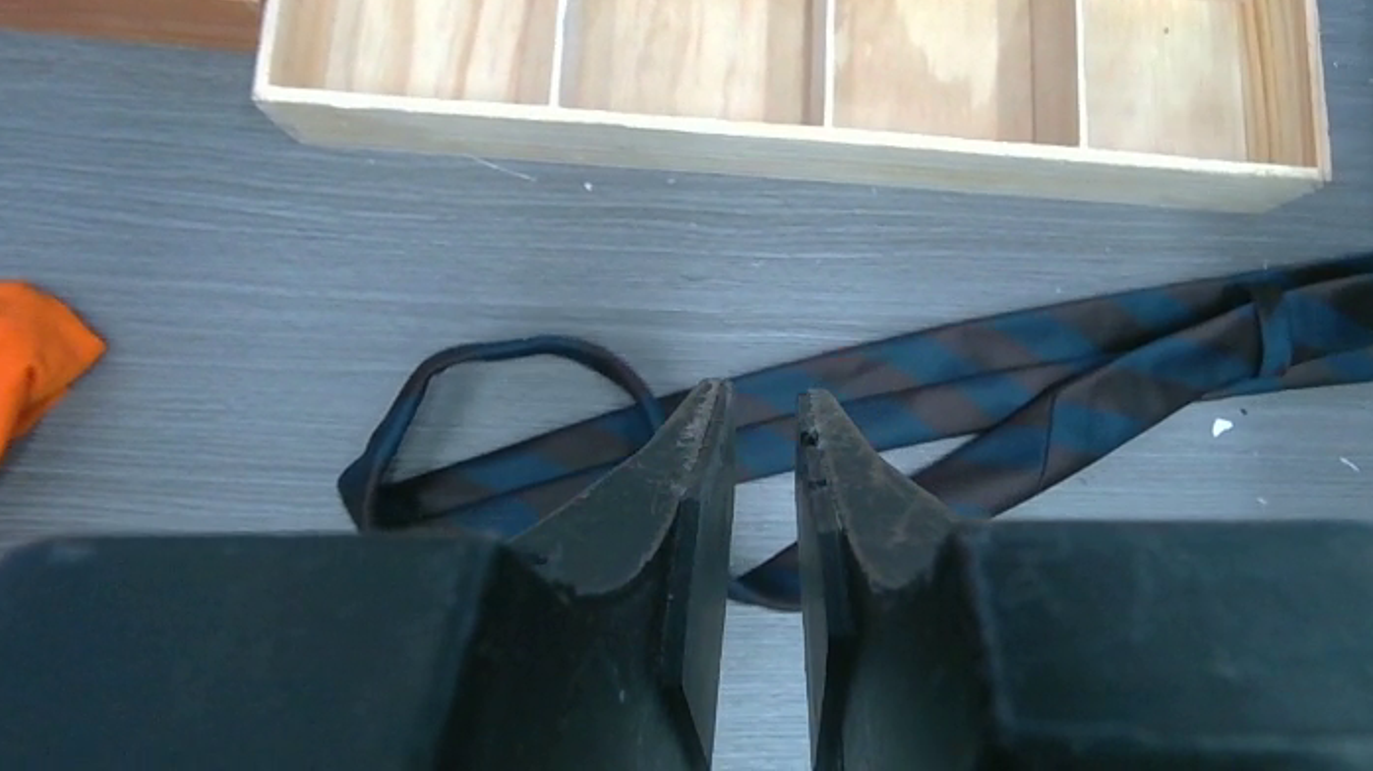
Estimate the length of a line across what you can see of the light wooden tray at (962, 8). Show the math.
True span ≈ 44.2 cm
Edge pixels: (266, 18), (1314, 18)
Apparent span = 1314 - 266 = 1048 px
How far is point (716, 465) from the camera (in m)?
0.114
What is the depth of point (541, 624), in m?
0.044
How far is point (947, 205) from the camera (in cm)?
39.2
